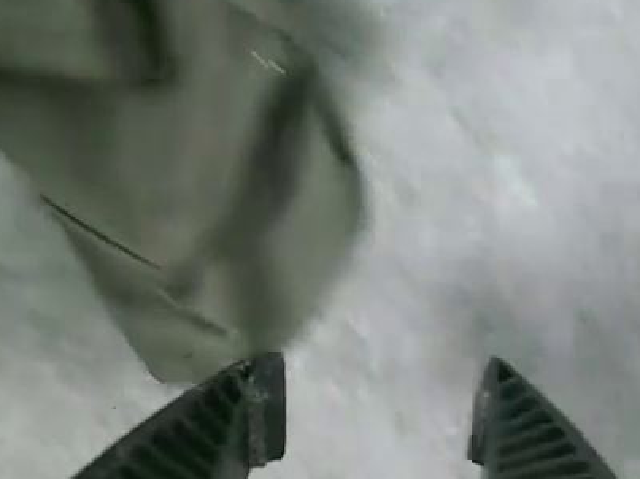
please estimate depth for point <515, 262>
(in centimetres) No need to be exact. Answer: I'd estimate 21 centimetres.
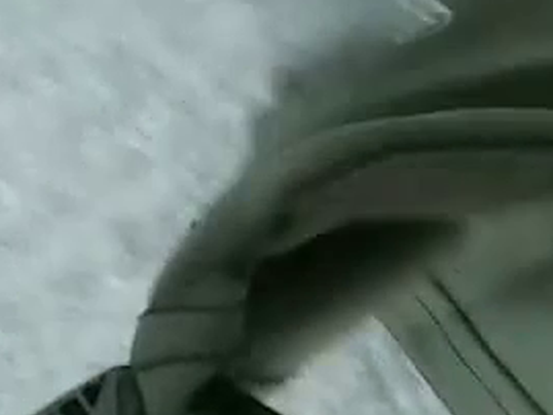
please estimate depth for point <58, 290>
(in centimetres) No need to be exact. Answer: I'd estimate 29 centimetres.
